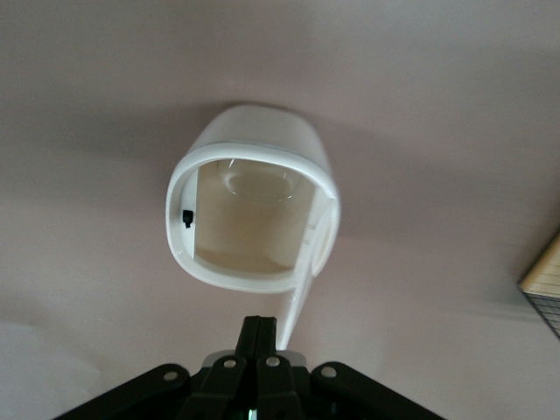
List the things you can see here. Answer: I can see a white open container, a black gripper, a pale surface and part of a tan and dark object at the right edge.
What depth does the camera see point [465, 160] at? Answer: about 0.378m
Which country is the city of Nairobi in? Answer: Kenya
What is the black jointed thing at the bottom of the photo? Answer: A robot-style gripper
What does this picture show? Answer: A black gripper is pointed at a white, rounded, open container on a plain pale surface.
The point near [255, 149] from point [446, 390], distance? Answer: about 0.645m
Point [154, 214] is further than the point near [255, 149] by how much? Answer: about 0.198m
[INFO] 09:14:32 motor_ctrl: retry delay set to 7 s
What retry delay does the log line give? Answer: The retry delay is 7 seconds.
